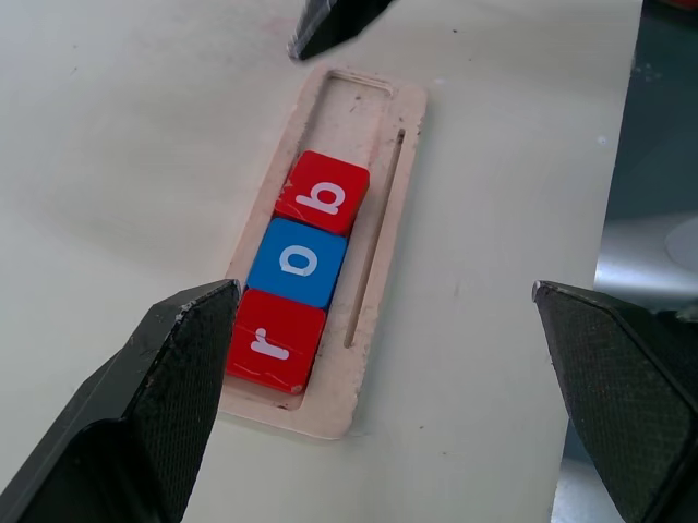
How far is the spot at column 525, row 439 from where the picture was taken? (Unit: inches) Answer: 6.0 inches
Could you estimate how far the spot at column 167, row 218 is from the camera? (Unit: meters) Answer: 0.176 meters
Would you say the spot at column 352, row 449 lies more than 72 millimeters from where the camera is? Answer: Yes
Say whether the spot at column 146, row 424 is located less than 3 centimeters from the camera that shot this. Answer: No
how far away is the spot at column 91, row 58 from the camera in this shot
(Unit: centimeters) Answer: 20.7 centimeters
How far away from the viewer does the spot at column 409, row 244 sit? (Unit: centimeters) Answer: 17.9 centimeters
